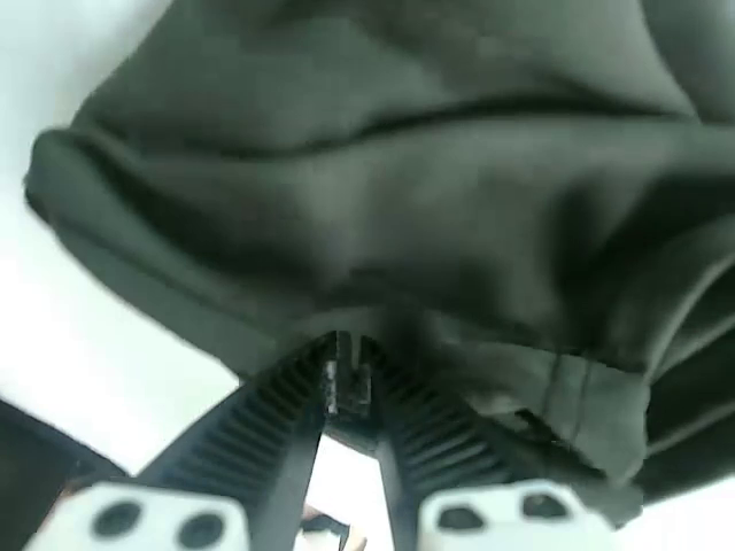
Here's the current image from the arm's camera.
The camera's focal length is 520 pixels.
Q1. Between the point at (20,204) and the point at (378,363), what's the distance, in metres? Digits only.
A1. 0.135

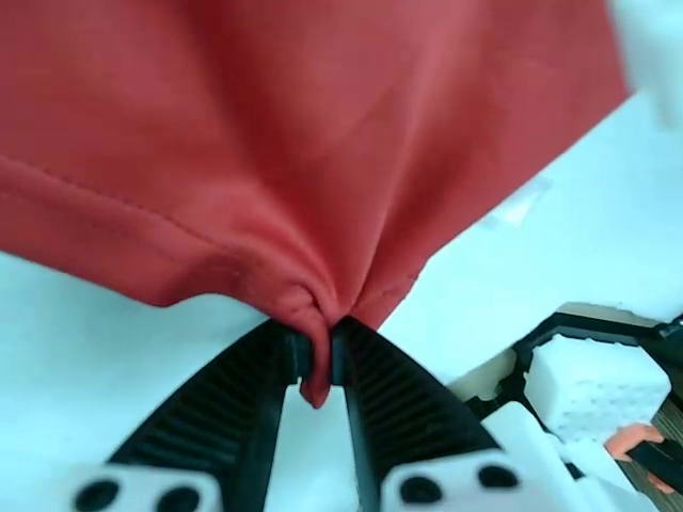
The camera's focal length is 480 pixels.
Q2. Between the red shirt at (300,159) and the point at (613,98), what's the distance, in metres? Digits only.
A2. 0.074

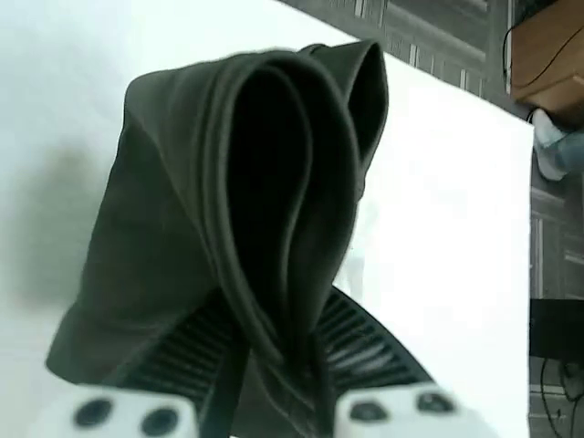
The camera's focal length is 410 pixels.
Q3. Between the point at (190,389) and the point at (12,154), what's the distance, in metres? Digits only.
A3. 0.235

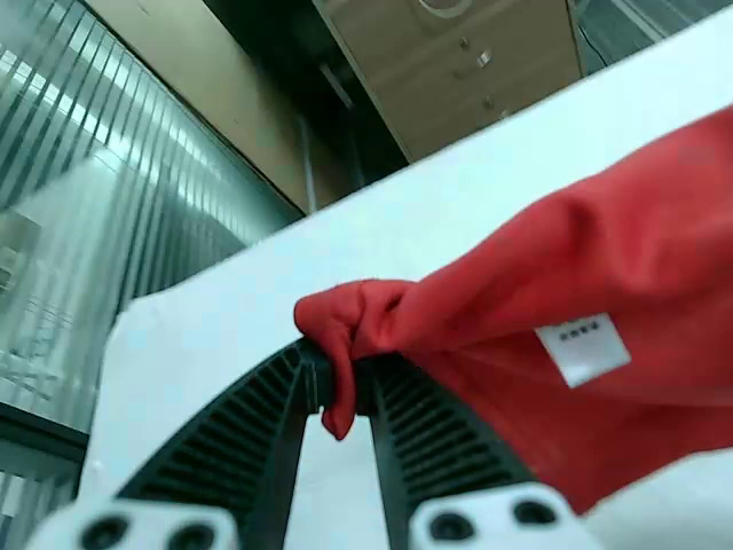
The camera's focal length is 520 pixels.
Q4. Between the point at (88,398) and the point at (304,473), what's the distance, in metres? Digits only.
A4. 0.394

